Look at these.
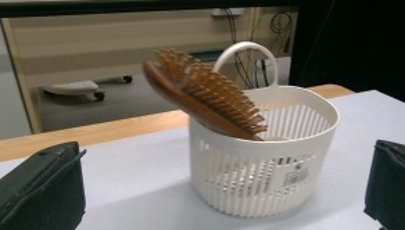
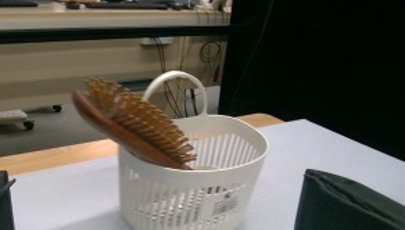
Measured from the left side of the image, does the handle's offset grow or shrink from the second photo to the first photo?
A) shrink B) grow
B) grow
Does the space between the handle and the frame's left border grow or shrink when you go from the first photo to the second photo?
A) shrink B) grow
A) shrink
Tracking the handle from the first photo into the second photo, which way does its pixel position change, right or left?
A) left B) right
A) left
